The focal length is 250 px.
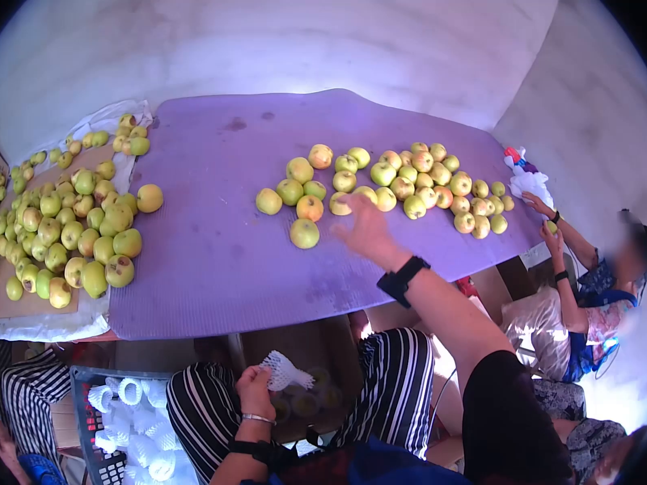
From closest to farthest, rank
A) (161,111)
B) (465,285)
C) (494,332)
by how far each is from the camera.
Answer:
(494,332) < (161,111) < (465,285)

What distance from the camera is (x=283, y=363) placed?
1.259 ft

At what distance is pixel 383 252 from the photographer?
0.34m

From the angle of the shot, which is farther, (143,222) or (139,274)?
(143,222)

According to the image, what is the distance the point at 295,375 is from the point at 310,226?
0.953 feet

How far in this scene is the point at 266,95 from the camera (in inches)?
32.07

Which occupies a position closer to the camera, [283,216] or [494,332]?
[494,332]

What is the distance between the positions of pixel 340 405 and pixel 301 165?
0.69 m

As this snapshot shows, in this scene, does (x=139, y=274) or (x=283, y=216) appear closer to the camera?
(x=139, y=274)

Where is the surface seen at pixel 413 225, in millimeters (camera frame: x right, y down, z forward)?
(226, -44, 597)

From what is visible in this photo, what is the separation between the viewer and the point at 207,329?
364 millimetres

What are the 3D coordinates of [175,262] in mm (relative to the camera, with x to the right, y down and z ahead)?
(-282, 37, 415)

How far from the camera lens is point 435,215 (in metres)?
0.63

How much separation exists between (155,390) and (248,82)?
0.99m

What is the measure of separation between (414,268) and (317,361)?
531 mm

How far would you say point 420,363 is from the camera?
38.7 cm

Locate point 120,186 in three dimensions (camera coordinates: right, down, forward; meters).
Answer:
(-0.520, -0.151, 0.472)

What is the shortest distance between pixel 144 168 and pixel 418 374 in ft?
2.62

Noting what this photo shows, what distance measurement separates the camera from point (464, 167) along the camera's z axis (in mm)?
812

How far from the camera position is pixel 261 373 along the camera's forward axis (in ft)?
1.21

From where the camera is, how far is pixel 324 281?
0.46 m

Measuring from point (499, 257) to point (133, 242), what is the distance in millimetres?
963

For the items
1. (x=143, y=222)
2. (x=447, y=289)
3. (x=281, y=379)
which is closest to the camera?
(x=447, y=289)
